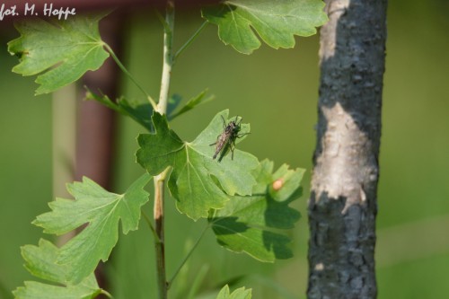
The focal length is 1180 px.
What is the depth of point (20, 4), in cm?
40.8
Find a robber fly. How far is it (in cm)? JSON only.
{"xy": [228, 136], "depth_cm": 38.1}
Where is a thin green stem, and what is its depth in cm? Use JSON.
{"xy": [129, 75], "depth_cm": 39.7}
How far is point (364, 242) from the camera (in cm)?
44.6
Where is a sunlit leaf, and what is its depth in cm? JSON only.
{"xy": [197, 166], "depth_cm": 37.9}
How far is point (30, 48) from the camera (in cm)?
40.1
